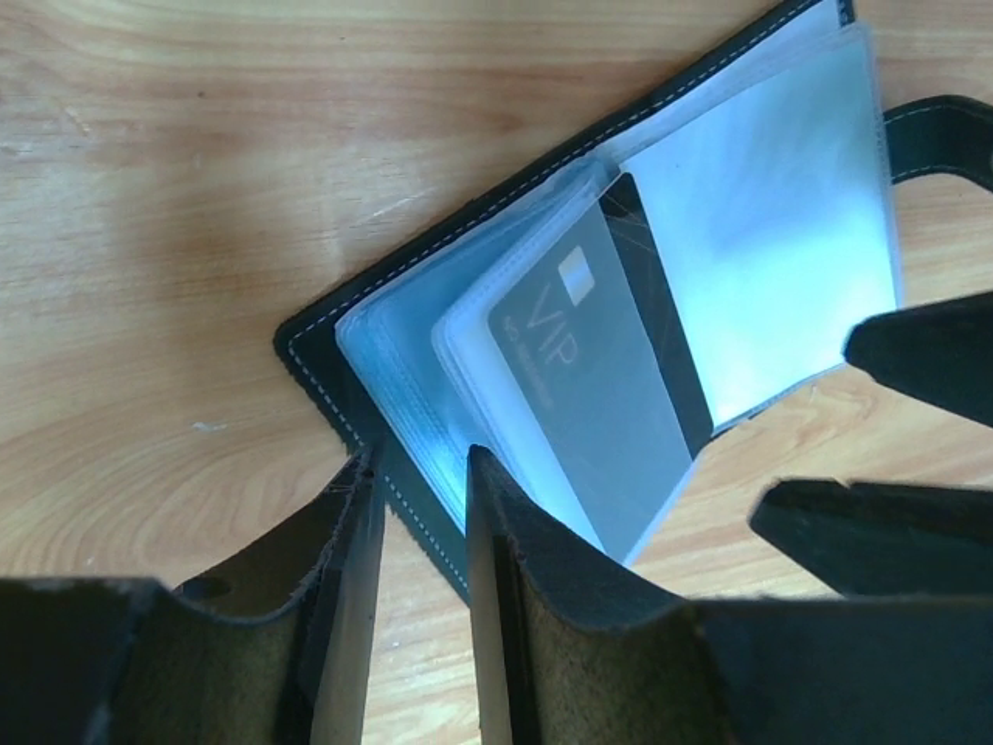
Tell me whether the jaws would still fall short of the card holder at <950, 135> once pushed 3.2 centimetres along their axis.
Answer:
Yes.
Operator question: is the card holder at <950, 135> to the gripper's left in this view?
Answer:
No.
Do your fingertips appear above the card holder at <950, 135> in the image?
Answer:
No.
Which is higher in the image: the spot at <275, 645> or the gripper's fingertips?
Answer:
The gripper's fingertips.
